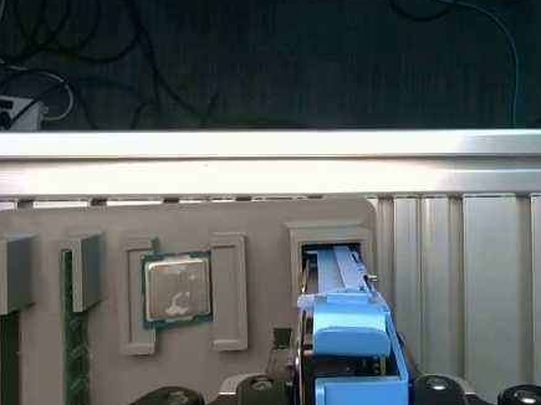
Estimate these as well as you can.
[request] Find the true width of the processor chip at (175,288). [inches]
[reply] ~1.4 inches
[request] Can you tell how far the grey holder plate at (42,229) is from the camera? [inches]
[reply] ~10.2 inches
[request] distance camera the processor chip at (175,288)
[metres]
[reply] ~0.254 metres
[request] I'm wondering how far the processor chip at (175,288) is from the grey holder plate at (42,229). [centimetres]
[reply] ~7.9 centimetres
